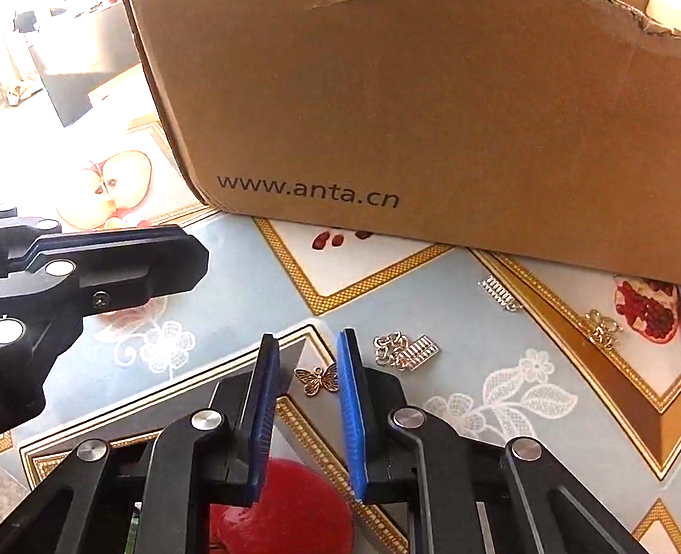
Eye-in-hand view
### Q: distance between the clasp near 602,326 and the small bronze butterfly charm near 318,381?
It comes to 11.6cm.

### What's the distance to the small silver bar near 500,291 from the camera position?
Roughly 14.2cm.

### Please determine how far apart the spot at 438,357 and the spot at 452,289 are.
Best guess: 3.0cm.

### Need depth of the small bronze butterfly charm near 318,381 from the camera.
It's roughly 12.4cm from the lens.

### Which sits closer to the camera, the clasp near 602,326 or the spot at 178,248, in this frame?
Going with the spot at 178,248.

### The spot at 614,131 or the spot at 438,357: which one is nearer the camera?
The spot at 614,131, it seems.

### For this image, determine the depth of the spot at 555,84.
The depth is 8.7cm.

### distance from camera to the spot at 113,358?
Close to 12.7cm.

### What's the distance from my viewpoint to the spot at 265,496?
Roughly 10.0cm from the viewpoint.

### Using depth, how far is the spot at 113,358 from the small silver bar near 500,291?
Estimated: 15.2cm.

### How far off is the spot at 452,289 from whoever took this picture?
Roughly 14.4cm.

